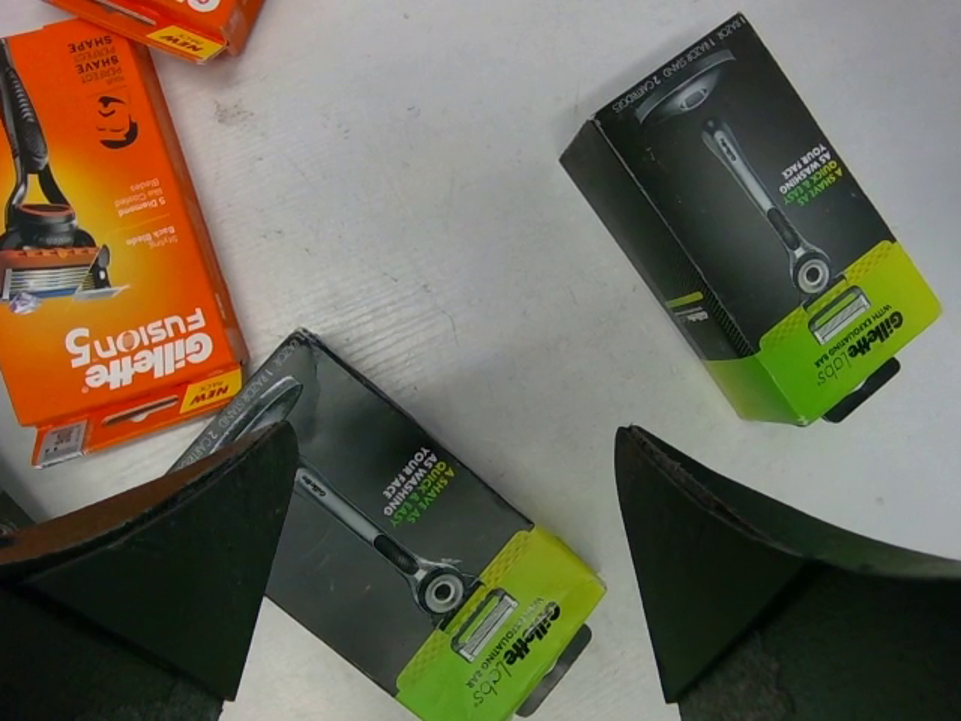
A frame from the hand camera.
**Question:** After a quarter turn clockwise, is the orange pack at (x=122, y=344) below or above the black-and-lime pack at (x=709, y=168)?
**Answer:** above

**Question:** If the camera image were accidentally flipped horizontally twice, which side of the gripper would the orange pack at (x=122, y=344) be on, right or left?
**Answer:** left

**Question:** Treating the picture as a map oriented with north at the top, which is further south: the black-and-lime pack at (x=709, y=168) or the orange pack at (x=122, y=344)?
**Answer:** the orange pack

